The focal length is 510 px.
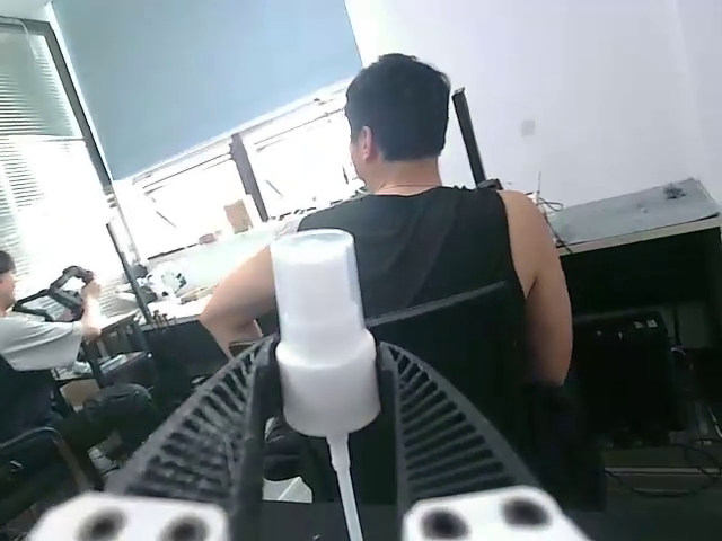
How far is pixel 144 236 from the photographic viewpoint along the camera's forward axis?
2444mm

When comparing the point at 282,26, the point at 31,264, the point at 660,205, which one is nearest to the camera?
the point at 660,205

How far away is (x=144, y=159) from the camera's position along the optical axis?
2.24m

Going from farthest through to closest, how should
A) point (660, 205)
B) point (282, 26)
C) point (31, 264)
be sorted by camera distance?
point (31, 264) → point (282, 26) → point (660, 205)

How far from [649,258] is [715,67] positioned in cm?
48.6

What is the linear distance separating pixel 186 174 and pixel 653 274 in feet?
5.87

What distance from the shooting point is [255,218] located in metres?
2.13

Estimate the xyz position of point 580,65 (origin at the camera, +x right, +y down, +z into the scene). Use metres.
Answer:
(0.620, -0.550, 1.414)

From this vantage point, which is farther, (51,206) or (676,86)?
(51,206)

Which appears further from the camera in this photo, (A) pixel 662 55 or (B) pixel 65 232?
(B) pixel 65 232

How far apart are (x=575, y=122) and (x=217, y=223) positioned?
4.808 ft

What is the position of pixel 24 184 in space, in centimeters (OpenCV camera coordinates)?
(-150.8, -37.3, 234.7)

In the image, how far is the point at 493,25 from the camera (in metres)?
1.46

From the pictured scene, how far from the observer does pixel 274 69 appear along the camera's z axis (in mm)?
1846

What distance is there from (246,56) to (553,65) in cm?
106.6

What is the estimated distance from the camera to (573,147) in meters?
1.49

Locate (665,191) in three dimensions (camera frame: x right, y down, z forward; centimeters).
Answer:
(82.0, -19.8, 136.0)

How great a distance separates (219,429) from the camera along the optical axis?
9.5 centimetres

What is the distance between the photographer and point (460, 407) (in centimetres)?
9.9

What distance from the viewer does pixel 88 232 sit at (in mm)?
2515

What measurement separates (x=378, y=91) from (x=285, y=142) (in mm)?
1278

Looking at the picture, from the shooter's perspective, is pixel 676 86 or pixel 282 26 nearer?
pixel 676 86

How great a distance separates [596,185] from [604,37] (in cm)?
39.6
